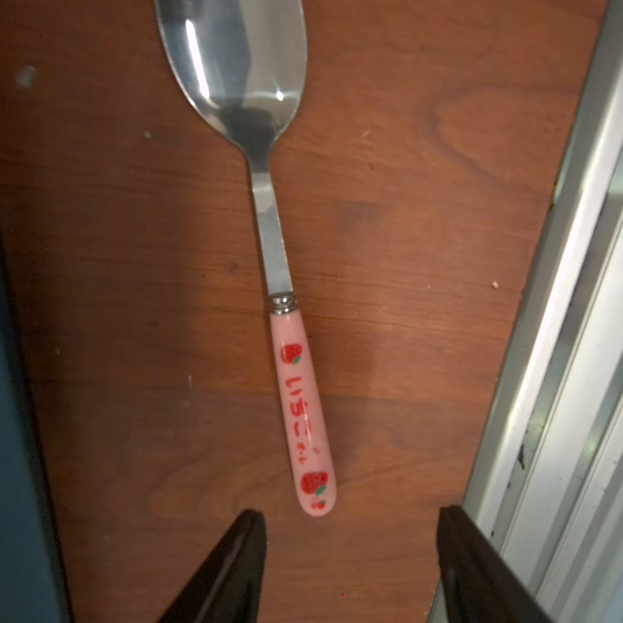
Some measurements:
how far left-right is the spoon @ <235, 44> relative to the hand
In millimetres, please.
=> left by 32 millimetres
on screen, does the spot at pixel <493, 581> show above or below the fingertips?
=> below
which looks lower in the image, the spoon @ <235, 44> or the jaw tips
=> the jaw tips
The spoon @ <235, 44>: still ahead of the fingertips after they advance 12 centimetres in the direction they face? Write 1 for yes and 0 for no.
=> 0
